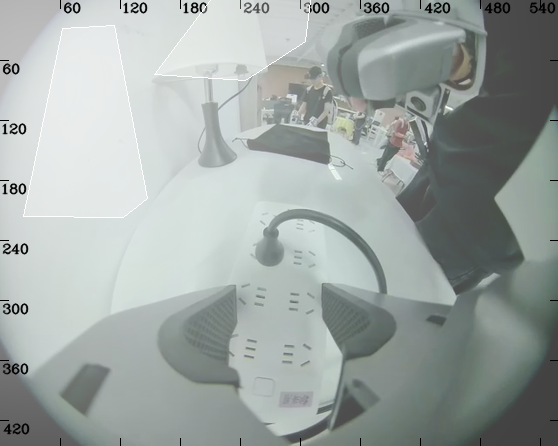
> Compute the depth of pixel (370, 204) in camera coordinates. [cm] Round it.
25
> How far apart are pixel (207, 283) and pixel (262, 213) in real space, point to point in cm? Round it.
10
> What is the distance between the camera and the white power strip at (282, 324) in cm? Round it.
9
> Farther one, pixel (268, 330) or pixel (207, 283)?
pixel (207, 283)
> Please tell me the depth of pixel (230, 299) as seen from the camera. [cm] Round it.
8
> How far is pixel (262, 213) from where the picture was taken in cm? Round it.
17
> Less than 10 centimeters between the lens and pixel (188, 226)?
No.
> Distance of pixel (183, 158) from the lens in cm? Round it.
26
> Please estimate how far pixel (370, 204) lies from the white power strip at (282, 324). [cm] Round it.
28
